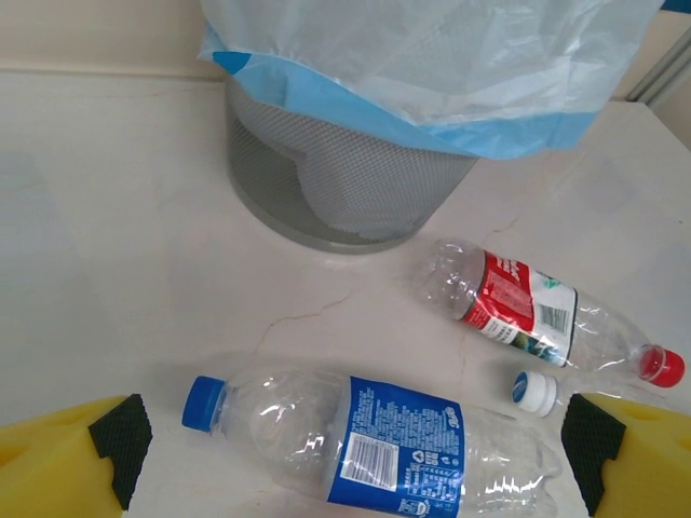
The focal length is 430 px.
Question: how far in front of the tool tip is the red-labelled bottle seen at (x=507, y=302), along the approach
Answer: 22.1 cm

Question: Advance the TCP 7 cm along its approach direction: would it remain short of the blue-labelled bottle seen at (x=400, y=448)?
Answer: yes

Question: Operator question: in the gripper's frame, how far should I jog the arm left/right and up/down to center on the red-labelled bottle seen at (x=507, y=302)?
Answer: right 12.6 cm, down 10.6 cm

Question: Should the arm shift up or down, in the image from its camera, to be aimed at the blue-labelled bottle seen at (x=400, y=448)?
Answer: down

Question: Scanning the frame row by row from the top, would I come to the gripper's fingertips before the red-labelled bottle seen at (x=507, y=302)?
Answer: no

